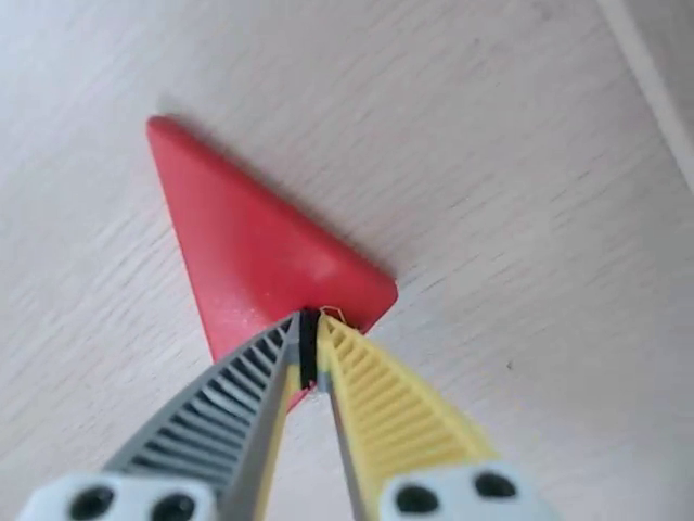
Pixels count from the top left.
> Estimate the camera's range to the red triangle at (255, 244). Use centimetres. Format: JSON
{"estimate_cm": 11.9}
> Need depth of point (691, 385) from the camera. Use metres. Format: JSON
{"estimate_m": 0.143}
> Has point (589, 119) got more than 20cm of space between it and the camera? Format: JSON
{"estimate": false}
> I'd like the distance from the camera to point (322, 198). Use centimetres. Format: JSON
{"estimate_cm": 11.9}
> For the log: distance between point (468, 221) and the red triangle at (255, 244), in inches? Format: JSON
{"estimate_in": 2.1}
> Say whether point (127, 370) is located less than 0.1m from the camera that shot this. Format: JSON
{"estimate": false}
